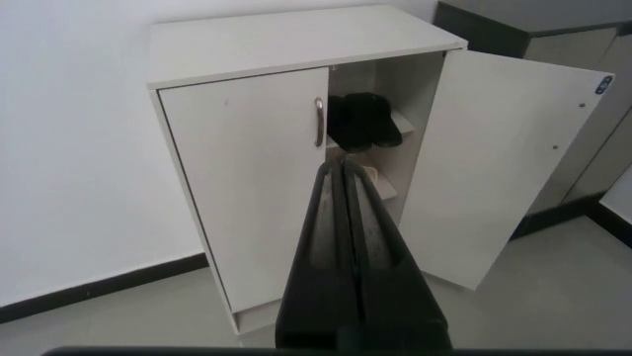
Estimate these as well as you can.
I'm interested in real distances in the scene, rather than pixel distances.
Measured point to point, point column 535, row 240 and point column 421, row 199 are 31.0 in apart.
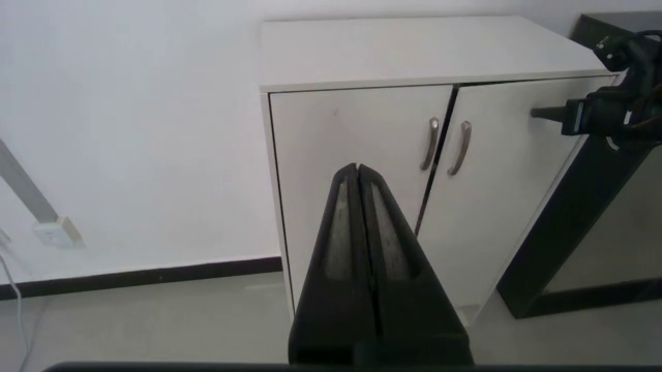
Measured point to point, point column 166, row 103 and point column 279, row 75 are 15.4 in apart.
